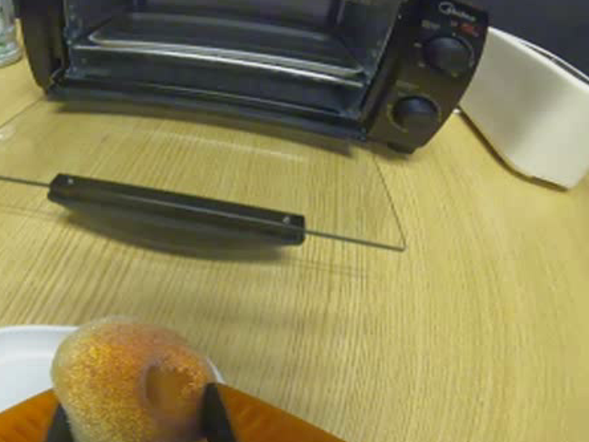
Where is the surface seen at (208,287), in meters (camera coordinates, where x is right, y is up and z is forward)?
(-0.047, -0.043, 0.239)

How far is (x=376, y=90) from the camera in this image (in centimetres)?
33.3

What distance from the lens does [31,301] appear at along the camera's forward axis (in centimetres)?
20.0

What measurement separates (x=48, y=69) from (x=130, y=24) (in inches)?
4.49

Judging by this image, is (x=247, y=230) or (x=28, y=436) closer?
(x=28, y=436)

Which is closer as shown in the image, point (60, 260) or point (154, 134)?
point (60, 260)

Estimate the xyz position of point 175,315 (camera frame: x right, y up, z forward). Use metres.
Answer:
(-0.062, -0.058, 0.220)

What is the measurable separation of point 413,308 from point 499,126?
289 mm

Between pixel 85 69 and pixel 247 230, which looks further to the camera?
pixel 85 69

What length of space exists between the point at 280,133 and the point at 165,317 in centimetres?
21.5

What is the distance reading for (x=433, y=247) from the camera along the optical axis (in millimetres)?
312

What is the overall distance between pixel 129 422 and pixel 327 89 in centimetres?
31.9

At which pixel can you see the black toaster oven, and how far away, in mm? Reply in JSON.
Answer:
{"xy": [252, 45], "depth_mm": 371}

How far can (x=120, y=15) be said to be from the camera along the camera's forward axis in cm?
40.0

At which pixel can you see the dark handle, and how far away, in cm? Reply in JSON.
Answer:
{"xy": [175, 210], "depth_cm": 22.1}

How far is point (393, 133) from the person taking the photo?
35.4 cm

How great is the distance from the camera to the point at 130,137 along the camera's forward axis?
0.319 m

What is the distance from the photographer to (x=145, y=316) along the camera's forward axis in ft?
0.701

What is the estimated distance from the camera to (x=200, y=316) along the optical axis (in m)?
0.223

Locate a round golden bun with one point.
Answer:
(130, 393)
